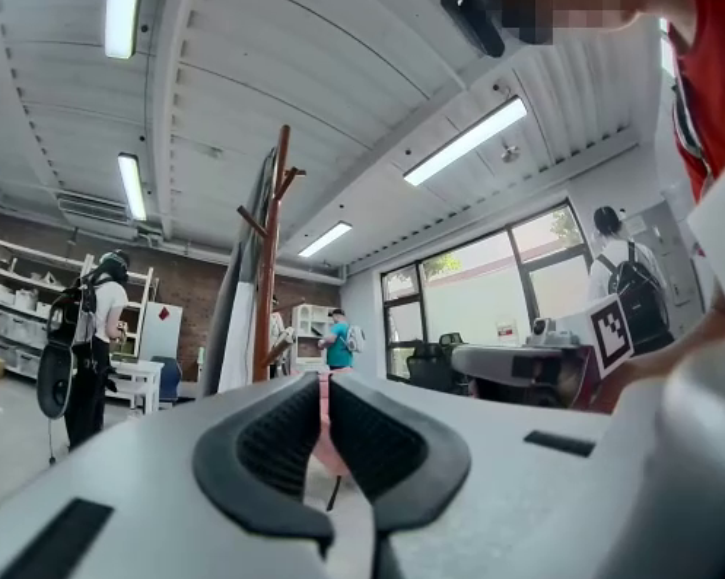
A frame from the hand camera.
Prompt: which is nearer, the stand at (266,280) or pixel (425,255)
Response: The stand at (266,280)

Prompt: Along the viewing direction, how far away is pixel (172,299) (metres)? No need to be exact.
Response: 2.9 m

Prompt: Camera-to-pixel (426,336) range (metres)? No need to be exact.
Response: 4.0 m

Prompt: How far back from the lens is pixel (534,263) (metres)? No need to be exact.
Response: 2.9 m

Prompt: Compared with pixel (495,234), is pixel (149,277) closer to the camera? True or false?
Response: True

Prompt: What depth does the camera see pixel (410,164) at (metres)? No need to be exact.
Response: 2.3 m

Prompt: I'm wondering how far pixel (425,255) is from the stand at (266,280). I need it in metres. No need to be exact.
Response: 4.0 m

